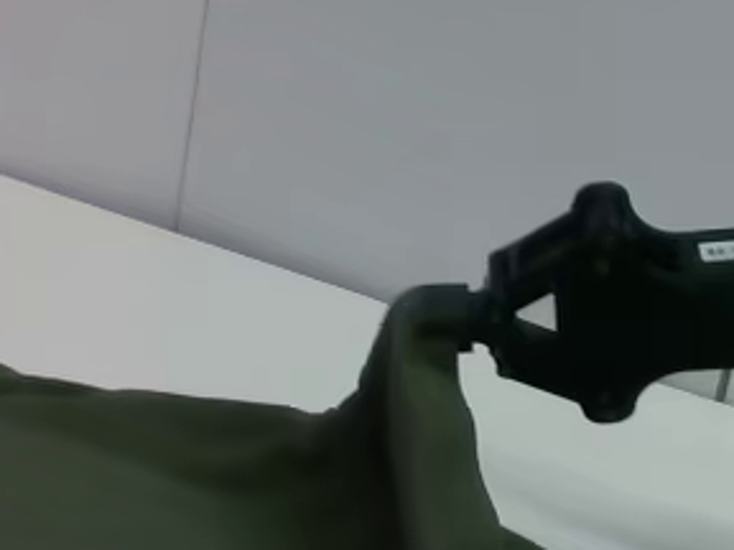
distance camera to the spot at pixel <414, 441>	0.545 m.
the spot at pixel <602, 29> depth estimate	0.866 m.
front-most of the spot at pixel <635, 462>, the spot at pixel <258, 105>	The spot at pixel <635, 462>.
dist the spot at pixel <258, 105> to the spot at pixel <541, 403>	0.298 m.
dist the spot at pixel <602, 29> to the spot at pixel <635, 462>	0.264 m.
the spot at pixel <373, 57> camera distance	0.935 m.
